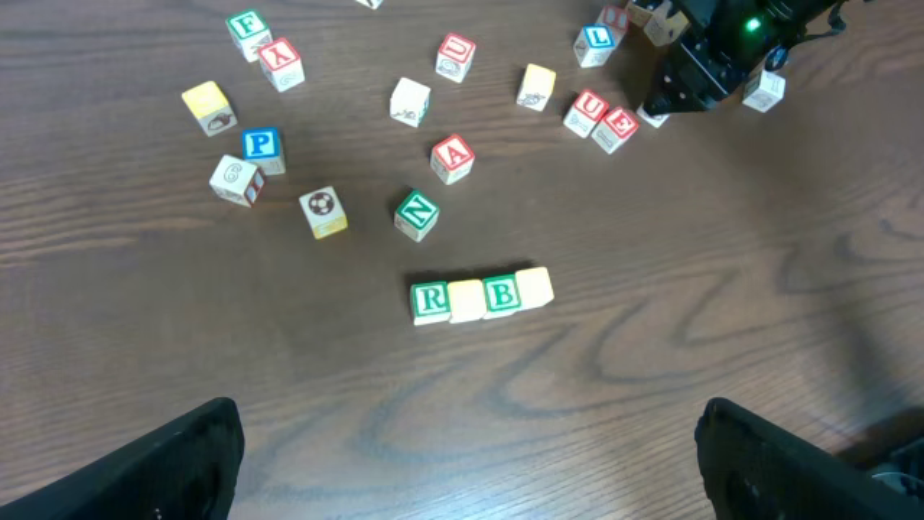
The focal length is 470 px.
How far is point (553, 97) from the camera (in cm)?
51.3
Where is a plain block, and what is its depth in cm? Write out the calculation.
Location: (322, 208)
Edge pixels: (315, 190), (333, 233)
Size in the image = √((333 - 315)² + (233 - 190)²) = 47 px
True size ≈ 4.0 cm
Depth = focal length × true size / size in the image = 470 × 4.0 / 47 = 40.0 cm
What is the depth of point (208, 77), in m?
0.453
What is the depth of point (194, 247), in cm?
40.2
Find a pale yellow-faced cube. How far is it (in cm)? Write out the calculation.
Location: (467, 291)
Edge pixels: (466, 280), (468, 321)
Size in the image = √((468 - 466)² + (321 - 280)²) = 41 px
True size ≈ 3.4 cm
Depth = focal length × true size / size in the image = 470 × 3.4 / 41 = 39.0 cm
